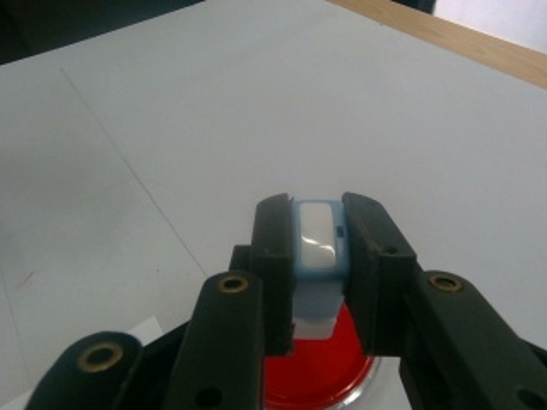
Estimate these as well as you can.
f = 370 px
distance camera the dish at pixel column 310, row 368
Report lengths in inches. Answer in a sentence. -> The estimated depth of the dish at pixel column 310, row 368 from the camera is 6.0 inches.
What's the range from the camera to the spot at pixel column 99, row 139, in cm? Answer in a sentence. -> The spot at pixel column 99, row 139 has a depth from the camera of 29.0 centimeters.
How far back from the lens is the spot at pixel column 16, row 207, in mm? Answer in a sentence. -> In camera coordinates, the spot at pixel column 16, row 207 has a depth of 248 millimeters.
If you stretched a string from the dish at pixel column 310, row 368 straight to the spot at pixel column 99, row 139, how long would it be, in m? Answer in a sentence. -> Measured point to point, the dish at pixel column 310, row 368 and the spot at pixel column 99, row 139 are 0.235 meters apart.
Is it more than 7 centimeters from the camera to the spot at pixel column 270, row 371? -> Yes
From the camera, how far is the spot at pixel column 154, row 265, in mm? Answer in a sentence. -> The estimated depth of the spot at pixel column 154, row 265 from the camera is 208 millimeters.
